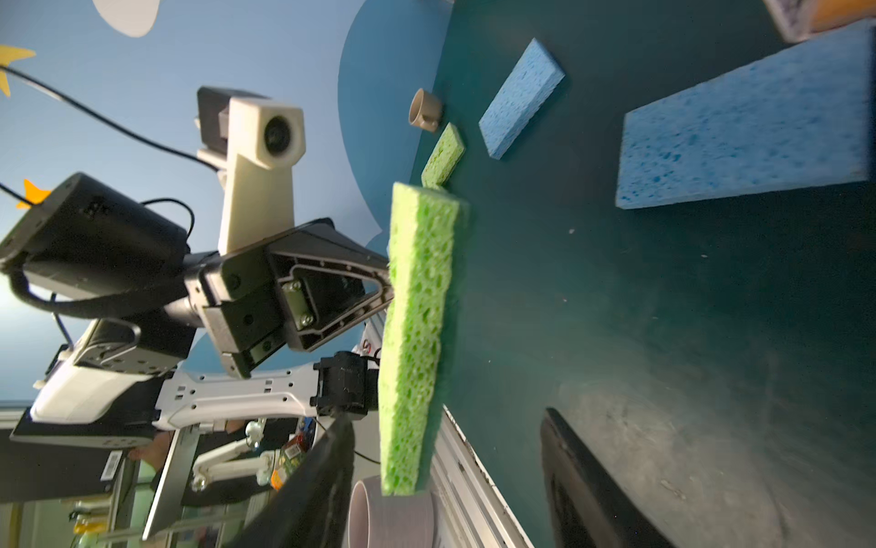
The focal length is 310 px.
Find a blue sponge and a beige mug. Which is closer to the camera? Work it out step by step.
Blue sponge: at (536, 75), depth ≈ 36.4 cm
Beige mug: at (424, 117), depth ≈ 60.1 cm
Compare the depths: 36.4 < 60.1
Closer: blue sponge
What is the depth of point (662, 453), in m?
0.203
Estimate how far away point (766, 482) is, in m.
0.162
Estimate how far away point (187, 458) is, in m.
0.871
